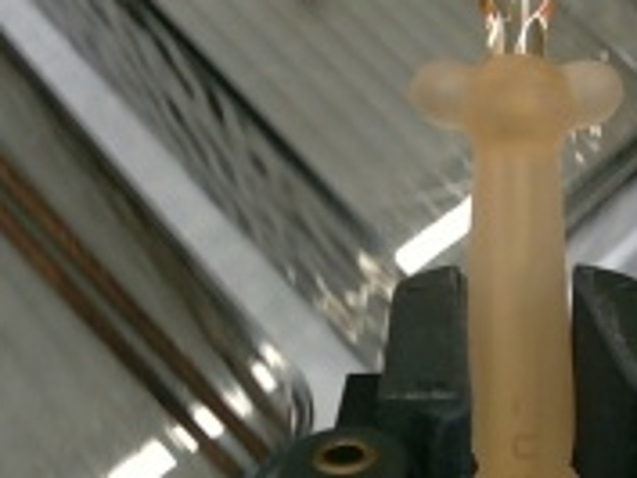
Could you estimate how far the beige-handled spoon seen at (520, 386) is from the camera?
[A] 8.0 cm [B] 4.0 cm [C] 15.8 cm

A

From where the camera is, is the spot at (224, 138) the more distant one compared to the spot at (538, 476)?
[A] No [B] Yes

B

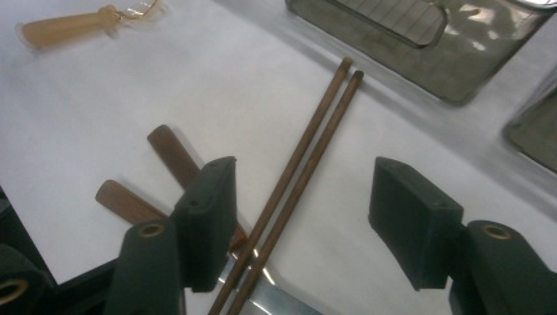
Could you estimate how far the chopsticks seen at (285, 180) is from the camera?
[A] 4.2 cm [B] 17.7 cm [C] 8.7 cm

B

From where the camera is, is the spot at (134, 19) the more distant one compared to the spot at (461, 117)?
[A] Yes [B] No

A

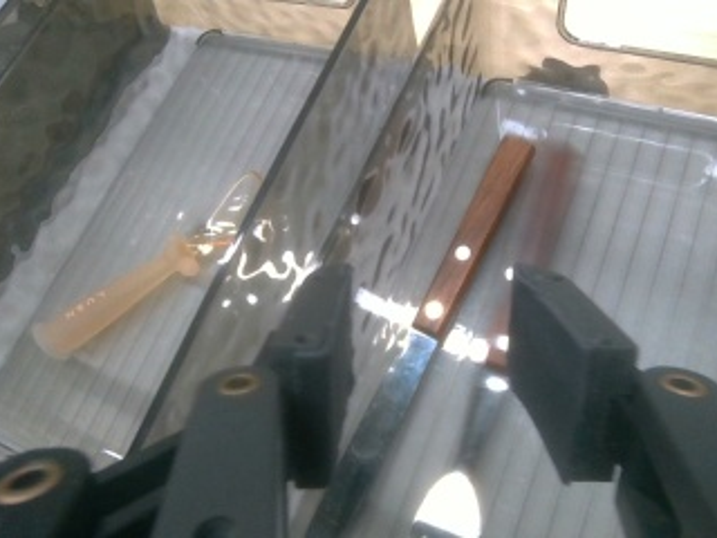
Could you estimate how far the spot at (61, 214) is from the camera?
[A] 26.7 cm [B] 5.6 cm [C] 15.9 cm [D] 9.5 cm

A

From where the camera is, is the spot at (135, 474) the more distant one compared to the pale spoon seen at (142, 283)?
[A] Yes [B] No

B

